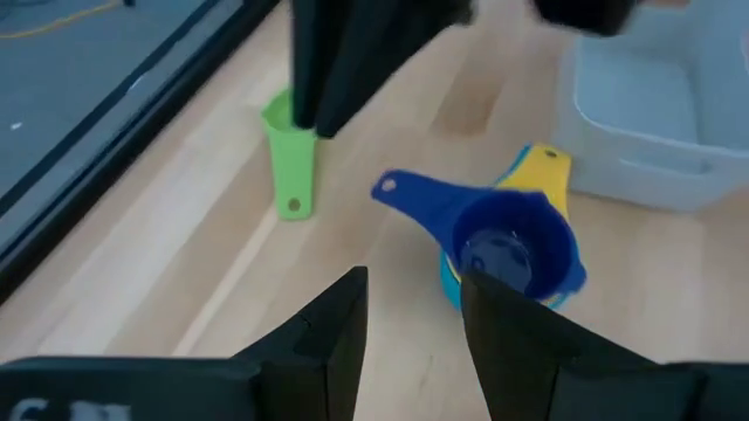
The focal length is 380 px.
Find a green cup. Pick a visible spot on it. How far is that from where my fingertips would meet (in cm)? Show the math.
Where the fingertips would meet: at (412, 280), depth ≈ 11.0 cm
Green cup: at (289, 160), depth ≈ 32.4 cm
Ahead = object depth - fingertip depth = 32.4 - 11.0 = 21.4 cm
Right of the fingertips ≈ -8.5 cm
Down from the fingertips ≈ -6.5 cm
Straight-line distance = √(ahead² + right² + down²) = √(21.4² + (-8.5)² + (-6.5)²) = 23.9 cm
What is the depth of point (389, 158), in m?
0.342
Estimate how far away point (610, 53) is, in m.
0.387
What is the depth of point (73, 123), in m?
1.656
